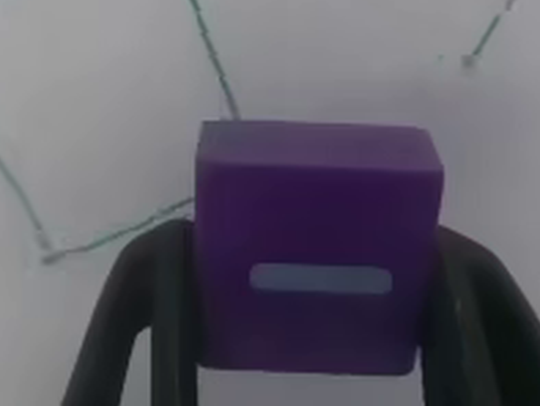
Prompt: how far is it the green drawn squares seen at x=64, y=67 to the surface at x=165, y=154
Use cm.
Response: Around 2.3 cm, point to point.

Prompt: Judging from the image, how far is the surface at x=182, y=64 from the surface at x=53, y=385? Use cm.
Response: About 7.3 cm, straight-line.

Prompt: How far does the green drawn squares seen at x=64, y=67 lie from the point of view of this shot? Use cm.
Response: Around 15.2 cm.

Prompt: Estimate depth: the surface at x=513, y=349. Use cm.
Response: 9.8 cm.

